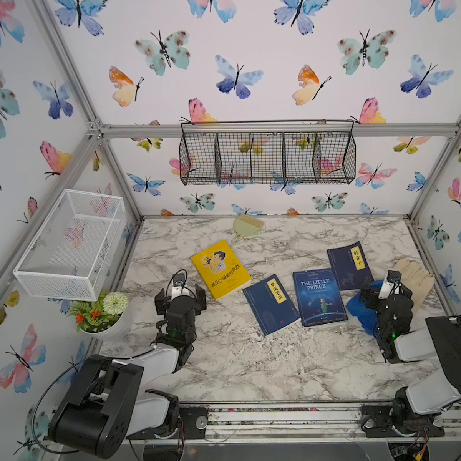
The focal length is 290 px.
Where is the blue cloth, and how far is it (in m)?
(357, 307), 0.944 m
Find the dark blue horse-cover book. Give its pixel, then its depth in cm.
(349, 263), 106.9 cm
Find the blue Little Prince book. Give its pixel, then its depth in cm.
(320, 302), 96.8 cm
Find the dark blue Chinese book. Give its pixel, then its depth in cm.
(274, 311), 94.3 cm
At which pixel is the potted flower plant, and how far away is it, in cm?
(107, 317), 79.0 cm
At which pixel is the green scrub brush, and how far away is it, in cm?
(245, 226), 120.3 cm
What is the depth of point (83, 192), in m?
0.755
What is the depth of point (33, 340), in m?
0.721
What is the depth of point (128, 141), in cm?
100.2
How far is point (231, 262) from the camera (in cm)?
105.7
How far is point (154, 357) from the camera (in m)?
0.562
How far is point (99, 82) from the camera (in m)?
0.854
